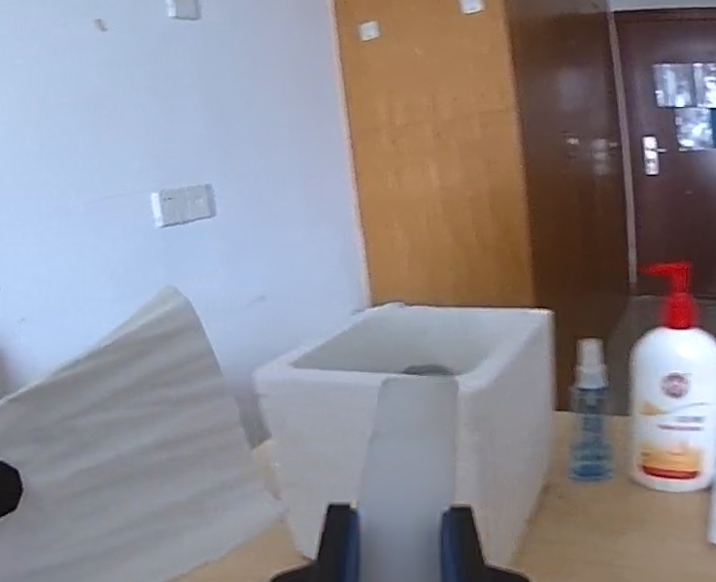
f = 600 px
Prompt: Give me the direct distance from pixel (472, 355) to the translucent strip at pixel (407, 486).
Response: approx 38.2 centimeters

Prompt: farther from camera: pixel (713, 548) or the translucent strip at pixel (407, 486)?
Response: That would be pixel (713, 548).

Prompt: depth of pixel (579, 203)
Response: The camera is 239.1 centimeters from pixel (579, 203).

Prompt: How far would I have to move to get from pixel (579, 203) to pixel (88, 231) in a straight line?
Response: I get 194.7 centimeters.

Prompt: depth of pixel (88, 231) relative to pixel (472, 355), how much more
Response: By about 67.1 centimeters.

